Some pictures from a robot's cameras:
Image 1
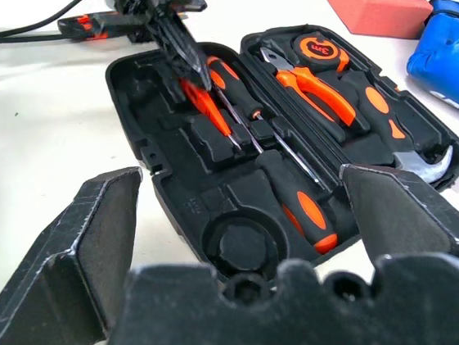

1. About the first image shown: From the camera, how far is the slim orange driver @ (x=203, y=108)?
Its depth is about 0.291 m.
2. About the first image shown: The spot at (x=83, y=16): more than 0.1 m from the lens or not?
yes
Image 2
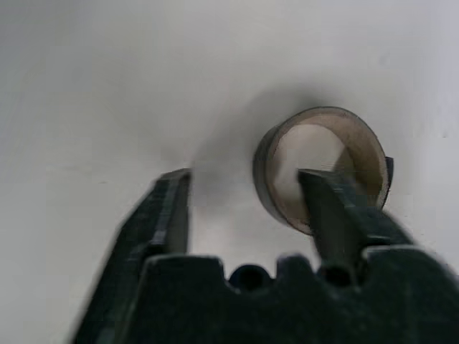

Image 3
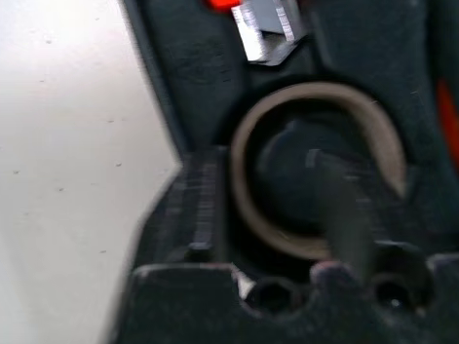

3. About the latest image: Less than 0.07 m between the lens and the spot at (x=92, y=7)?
no
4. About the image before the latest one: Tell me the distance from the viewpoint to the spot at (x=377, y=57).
Roughly 0.130 m.
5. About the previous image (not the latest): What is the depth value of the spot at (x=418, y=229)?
Estimated at 0.131 m.
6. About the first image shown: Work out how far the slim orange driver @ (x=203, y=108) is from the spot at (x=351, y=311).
Approximately 0.260 m.
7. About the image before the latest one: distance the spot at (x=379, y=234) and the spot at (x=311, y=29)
0.096 m
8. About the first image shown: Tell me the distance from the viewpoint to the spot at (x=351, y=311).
Maybe 0.046 m.
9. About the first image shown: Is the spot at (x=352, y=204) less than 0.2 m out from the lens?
yes
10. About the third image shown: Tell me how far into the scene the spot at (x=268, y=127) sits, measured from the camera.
It's about 0.112 m away.
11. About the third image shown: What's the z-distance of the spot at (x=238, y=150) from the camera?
0.111 m from the camera.
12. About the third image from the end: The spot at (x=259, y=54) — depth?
That's 0.363 m.
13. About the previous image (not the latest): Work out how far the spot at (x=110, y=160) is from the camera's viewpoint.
About 0.109 m from the camera.
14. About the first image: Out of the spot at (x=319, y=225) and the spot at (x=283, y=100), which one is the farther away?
The spot at (x=283, y=100) is further.
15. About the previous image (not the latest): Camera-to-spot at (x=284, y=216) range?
About 0.113 m.
